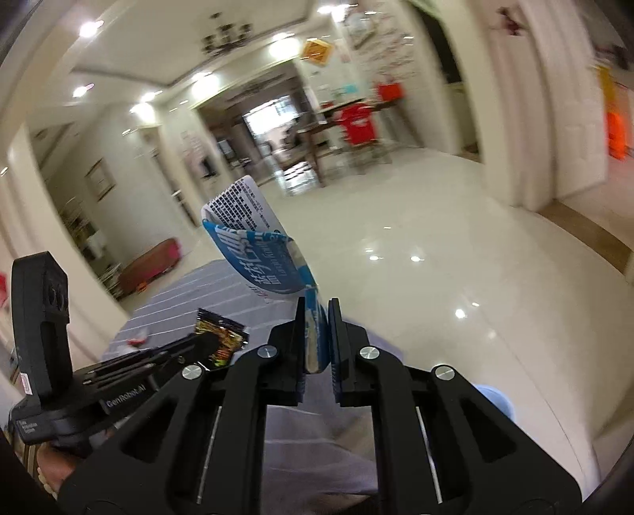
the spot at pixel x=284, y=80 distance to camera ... 4.17 m
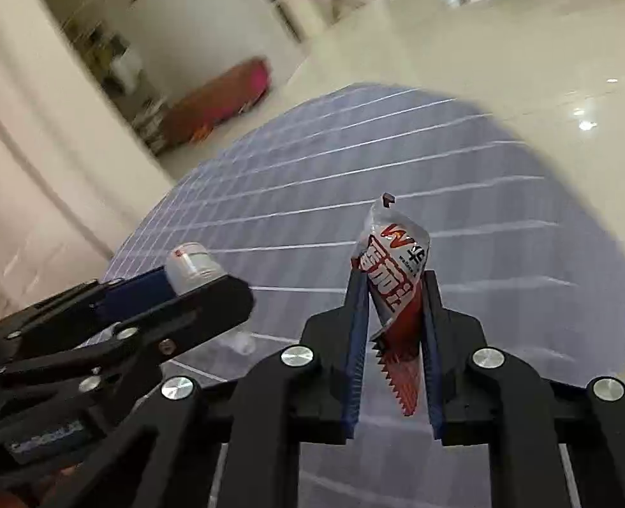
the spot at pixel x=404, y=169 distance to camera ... 0.27 m
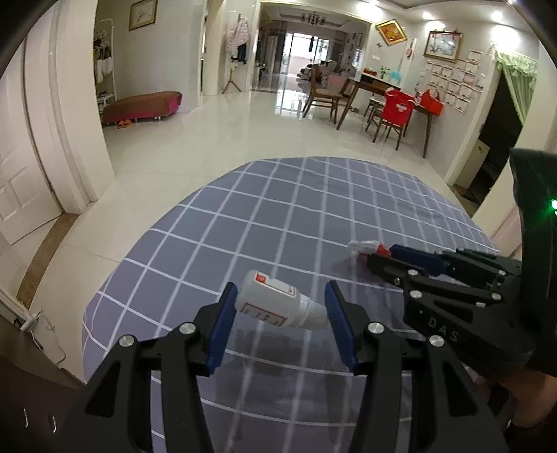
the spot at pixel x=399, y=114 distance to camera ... 1.99 m
